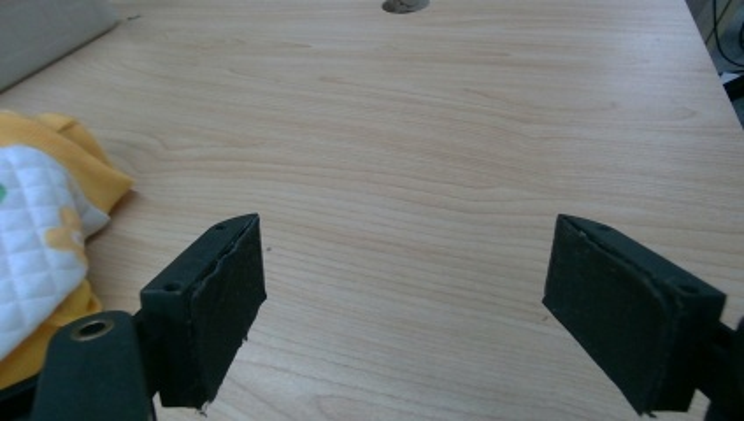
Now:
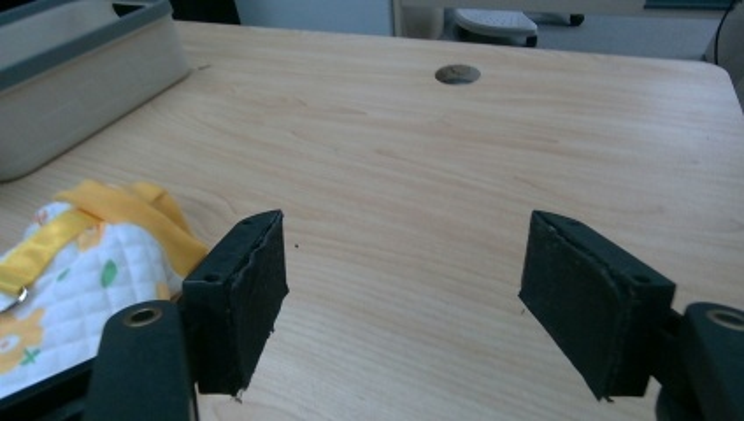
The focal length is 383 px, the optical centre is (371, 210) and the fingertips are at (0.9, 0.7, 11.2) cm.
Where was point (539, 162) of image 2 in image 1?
[491, 74]
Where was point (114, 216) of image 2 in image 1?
[5, 138]
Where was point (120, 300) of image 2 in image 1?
[11, 224]
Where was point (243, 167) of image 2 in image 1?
[175, 106]
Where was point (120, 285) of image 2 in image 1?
[11, 207]
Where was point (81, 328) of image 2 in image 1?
out of view
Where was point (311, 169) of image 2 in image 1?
[250, 101]
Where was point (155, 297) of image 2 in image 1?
[59, 224]
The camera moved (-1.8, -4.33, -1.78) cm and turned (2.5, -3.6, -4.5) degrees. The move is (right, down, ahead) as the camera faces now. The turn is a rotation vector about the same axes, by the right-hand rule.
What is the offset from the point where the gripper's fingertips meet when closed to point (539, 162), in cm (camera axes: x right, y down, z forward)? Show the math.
Match in image 1: (491, 74)
Lens distortion: small
Corrected for the turn = (491, 74) rotated by (-2.5, 3.6, 4.5) degrees = (526, 100)
Parallax in y = 100 − 162 = -62 px
Pixels from centre = 100 − 210 = -110 px
Depth = (focal length × move down − pixels from centre × move ahead) / parallax = (383 × (-4.33) − (-110) × (-1.78)) / (-62) = (-1658.39 − 195.8) / (-62) = -1854.19 / (-62) = 29.9 cm
Right of the camera = (x − centre x) × depth / focal length = (539 − 371) × 29.9 / 383 = 13.1 cm
Down from the camera = (y − centre y) × depth / focal length = (162 − 210) × 29.9 / 383 = -3.7 cm
From the fingertips = (right, down, depth) − fingertips = (13.1, -3.7, 29.9) − (0.9, 0.7, 11.2) = (12.2, -4.4, 18.7) cm
Is that point where the fingertips would close? no
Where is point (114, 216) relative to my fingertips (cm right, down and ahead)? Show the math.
Match in image 1: (5, 138)
Lens distortion: small
Corrected for the turn = (5, 138) rotated by (-2.5, 3.6, 4.5) degrees = (57, 133)
Parallax in y = 133 − 216 = -83 px
Pixels from centre = 133 − 210 = -77 px
Depth = (focal length × move down − pixels from centre × move ahead) / parallax = (383 × (-4.33) − (-77) × (-1.78)) / (-83) = (-1658.39 − 137.06) / (-83) = -1795.45 / (-83) = 21.6 cm
Right of the camera ≈ -14.6 cm
Down from the camera ≈ 0.4 cm
From the fingertips = (right, down, depth) − fingertips = (-14.6, 0.4, 21.6) − (0.9, 0.7, 11.2) = (-15.5, -0.3, 10.4) cm
Is that point where the fingertips would close? no
